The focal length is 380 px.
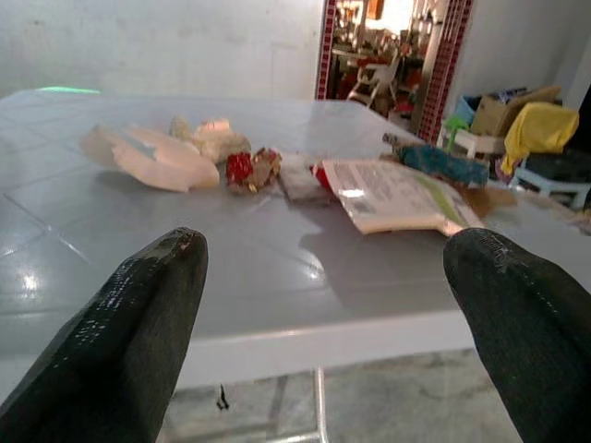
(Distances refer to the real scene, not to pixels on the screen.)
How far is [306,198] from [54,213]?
0.237m

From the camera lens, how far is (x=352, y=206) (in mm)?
324

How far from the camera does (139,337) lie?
62 mm

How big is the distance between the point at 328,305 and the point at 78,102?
30.44 inches

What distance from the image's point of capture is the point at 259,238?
1.064ft

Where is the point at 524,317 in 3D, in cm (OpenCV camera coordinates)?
(4.3, 1.9, 7.1)

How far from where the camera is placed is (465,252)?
93mm

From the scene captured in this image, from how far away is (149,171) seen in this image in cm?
39.3

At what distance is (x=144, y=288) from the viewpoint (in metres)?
0.067

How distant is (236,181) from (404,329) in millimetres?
235

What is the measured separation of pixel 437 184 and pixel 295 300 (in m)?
0.221

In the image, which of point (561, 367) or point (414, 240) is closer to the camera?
point (561, 367)

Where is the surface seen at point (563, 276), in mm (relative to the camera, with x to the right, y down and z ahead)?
(51, 11, 71)

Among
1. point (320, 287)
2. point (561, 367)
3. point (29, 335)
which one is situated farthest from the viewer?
point (320, 287)

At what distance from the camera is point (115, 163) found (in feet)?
1.285

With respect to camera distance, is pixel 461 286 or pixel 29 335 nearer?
pixel 461 286

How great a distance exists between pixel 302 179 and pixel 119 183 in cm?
20.1

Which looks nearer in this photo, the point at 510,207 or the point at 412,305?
the point at 412,305

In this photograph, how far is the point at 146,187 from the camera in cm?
40.1

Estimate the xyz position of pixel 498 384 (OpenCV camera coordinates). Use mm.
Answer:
(43, 35, 80)

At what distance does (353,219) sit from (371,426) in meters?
0.861

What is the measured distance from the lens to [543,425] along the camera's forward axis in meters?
0.068

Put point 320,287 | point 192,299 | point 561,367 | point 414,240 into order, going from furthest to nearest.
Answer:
point 414,240
point 320,287
point 192,299
point 561,367
